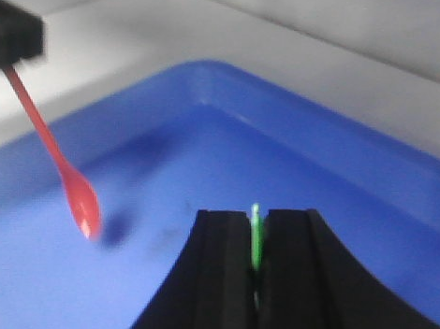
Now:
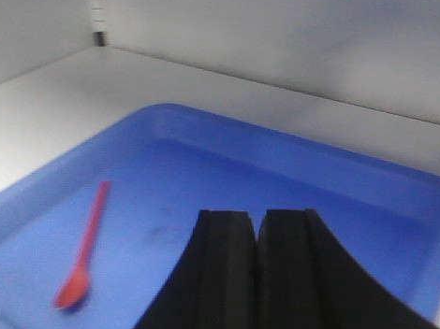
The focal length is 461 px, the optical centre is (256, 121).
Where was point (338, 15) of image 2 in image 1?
out of view
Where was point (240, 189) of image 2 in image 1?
[288, 191]
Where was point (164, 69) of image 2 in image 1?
[225, 18]
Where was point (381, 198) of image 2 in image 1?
out of view
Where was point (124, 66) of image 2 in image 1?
[180, 9]
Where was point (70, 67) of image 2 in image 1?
[123, 4]
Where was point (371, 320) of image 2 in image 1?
on the gripper
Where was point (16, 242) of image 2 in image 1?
out of view
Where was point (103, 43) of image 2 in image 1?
out of view
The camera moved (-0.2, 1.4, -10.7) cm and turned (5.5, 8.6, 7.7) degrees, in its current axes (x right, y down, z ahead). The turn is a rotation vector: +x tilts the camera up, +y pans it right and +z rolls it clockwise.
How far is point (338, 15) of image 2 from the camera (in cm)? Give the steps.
Same point in image 1: out of view, so can't triangulate
Estimated depth ≈ 49.3 cm
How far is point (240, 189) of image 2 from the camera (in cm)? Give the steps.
Same point in image 1: (288, 191)
Lens distortion: small
Without the rotation = (288, 191) rotated by (-5.5, -8.6, -7.7) degrees = (231, 237)
Shift in y = 237 − 189 = 48 px
Pixels from centre = 237 − 121 = 116 px
Depth = (focal length × move down − pixels from centre × move ahead) / shift = (461 × 1.4 − 116 × (-10.7)) / 48 = (645.4 − (-1241.2)) / 48 = 1886.6 / 48 = 39.3 cm
